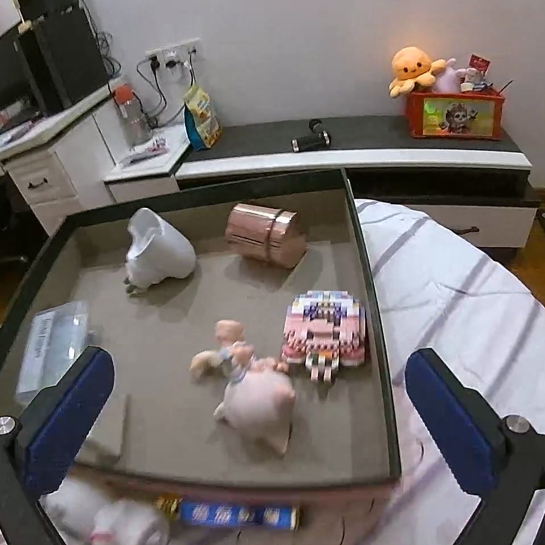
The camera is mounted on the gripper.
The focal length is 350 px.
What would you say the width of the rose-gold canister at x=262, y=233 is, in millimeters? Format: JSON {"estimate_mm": 41}
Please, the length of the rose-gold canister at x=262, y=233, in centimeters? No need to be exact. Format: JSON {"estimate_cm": 6}
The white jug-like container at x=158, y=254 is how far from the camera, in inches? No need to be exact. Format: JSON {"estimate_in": 10}
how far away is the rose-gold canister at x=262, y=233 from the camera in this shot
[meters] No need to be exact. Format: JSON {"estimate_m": 0.26}
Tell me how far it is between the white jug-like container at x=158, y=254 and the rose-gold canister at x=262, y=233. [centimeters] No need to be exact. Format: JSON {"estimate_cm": 8}
